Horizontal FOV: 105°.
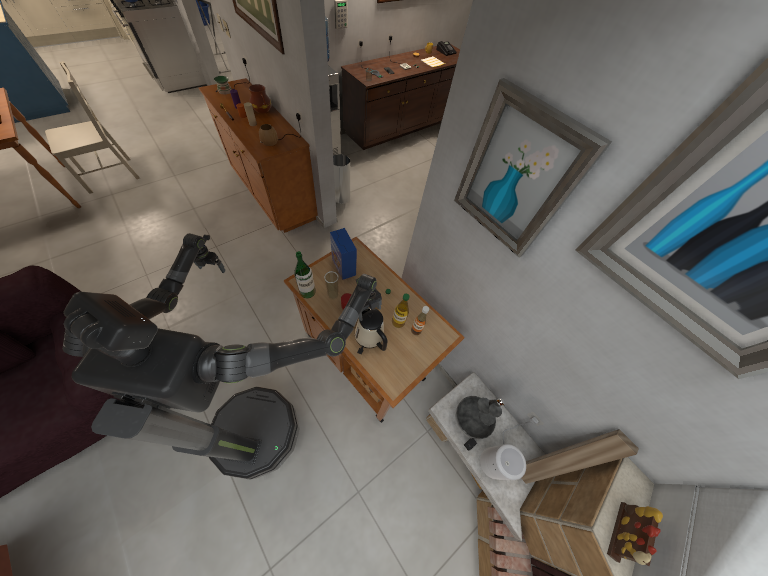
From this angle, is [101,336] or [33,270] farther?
[33,270]

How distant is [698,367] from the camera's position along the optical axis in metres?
0.888

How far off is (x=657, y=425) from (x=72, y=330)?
1.807 m

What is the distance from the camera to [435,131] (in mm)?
4292

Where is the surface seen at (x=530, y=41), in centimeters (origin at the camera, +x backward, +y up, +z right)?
(-84.2, 70.1, 41.7)

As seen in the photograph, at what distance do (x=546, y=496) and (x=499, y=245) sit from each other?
1.302 metres

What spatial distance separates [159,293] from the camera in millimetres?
1235

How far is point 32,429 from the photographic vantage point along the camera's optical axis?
1589 mm

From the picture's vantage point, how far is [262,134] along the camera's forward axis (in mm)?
2268

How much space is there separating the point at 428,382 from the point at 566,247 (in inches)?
63.52

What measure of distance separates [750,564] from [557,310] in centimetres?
84.9

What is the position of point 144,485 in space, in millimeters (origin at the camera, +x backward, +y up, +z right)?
(-1849, -1234, -1497)

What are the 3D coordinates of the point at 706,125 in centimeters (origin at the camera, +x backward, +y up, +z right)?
(-63.3, 34.7, 69.0)

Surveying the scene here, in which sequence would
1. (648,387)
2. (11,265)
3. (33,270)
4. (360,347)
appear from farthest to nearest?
(11,265), (33,270), (360,347), (648,387)

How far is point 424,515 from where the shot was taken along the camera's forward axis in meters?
1.902

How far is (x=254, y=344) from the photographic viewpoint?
0.964 meters

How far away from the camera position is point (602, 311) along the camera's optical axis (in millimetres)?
1051

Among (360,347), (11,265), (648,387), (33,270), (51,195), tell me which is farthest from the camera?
(51,195)

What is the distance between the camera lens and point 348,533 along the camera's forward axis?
5.968ft

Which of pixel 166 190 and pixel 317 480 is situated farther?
pixel 166 190

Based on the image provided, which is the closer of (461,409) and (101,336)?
(101,336)

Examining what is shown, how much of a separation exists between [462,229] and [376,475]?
1699mm

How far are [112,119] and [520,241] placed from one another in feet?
16.778
